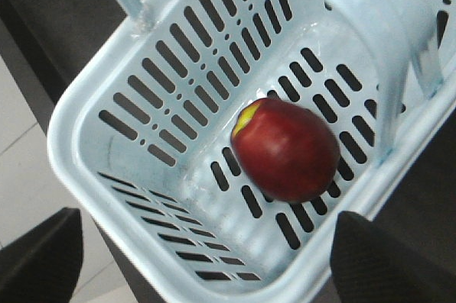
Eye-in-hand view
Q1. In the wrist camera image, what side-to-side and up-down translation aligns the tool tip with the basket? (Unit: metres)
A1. right 0.120, up 0.031

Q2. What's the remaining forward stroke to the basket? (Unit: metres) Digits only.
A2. 0.251

